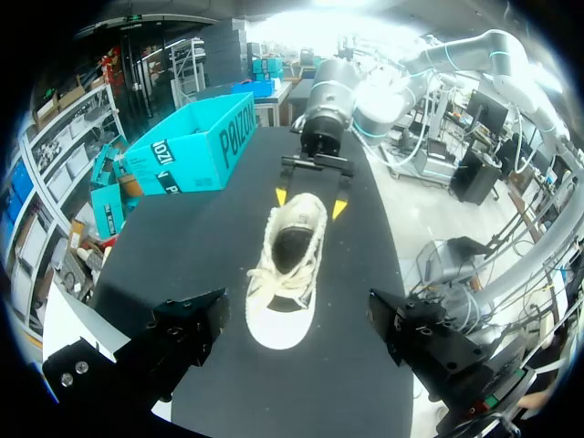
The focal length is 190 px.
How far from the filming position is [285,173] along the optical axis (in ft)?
1.13

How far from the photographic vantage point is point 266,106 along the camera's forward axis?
116.0 cm

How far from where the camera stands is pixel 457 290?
65.7 centimetres

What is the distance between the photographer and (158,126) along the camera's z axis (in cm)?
44.4

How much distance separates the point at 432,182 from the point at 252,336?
6.975 ft

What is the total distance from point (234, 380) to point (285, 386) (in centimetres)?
7.1

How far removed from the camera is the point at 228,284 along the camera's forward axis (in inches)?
11.59

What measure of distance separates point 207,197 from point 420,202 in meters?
1.71

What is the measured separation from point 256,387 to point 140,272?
31.2 cm

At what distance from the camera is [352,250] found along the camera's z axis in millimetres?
340

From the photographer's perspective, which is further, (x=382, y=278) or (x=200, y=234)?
(x=200, y=234)

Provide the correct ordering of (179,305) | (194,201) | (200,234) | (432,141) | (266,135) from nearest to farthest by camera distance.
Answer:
(179,305), (200,234), (194,201), (266,135), (432,141)

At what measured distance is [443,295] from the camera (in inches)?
28.78

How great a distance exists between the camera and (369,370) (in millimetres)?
207

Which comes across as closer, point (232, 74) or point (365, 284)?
point (365, 284)

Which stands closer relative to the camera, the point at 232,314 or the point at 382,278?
the point at 232,314

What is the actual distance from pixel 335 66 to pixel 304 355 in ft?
1.80

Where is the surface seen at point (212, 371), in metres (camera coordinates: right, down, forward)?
(-0.125, 0.214, 0.200)

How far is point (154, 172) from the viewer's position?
0.38 metres

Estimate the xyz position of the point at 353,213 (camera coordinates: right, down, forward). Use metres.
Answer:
(0.119, -0.025, 0.399)

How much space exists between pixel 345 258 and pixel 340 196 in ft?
0.36

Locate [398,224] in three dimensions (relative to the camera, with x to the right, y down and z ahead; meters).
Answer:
(0.759, -0.008, 1.322)

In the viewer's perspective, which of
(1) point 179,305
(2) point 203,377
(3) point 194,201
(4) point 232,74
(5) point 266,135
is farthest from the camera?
(4) point 232,74
